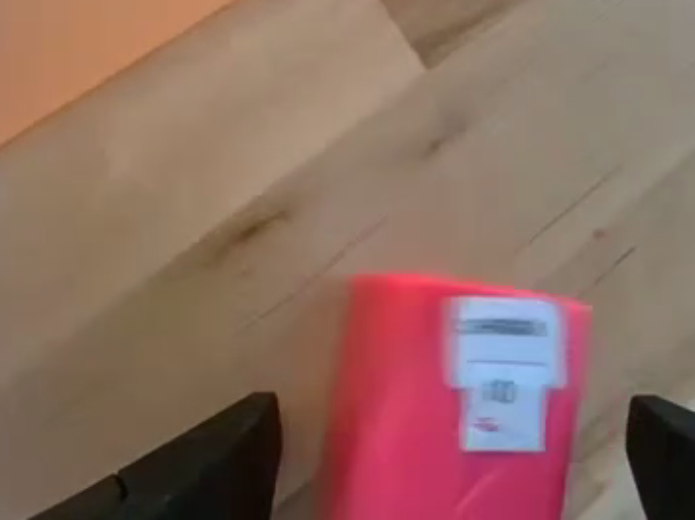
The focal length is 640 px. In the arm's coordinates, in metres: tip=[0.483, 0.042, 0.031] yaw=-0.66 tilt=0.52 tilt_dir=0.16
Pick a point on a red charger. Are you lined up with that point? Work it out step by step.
Red charger: at (459, 381)
Going straight down, the gripper lands at: (451, 430)
Gap right in the picture ≈ -0.012 m
Gap up in the picture ≈ 0.010 m
Picture right, in the arm's axes = (cos(yaw), sin(yaw)) = (cos(-0.66), sin(-0.66)) = (0.790, -0.613)
Picture up, in the arm's axes = (-sin(yaw), cos(yaw)) = (0.613, 0.790)
Move = gap right × picture right + gap up × picture up = -0.012 × (0.790, -0.613) + 0.010 × (0.613, 0.790) = (-0.003, 0.015) m
Target = tip + move = (0.483, 0.042) + (-0.003, 0.015) = (0.480, 0.057) m
Distance to move = √((-0.003)² + 0.015²) = 0.015 m
Lined up (within 0.02 m)? 0.015 < 0.02, so yes
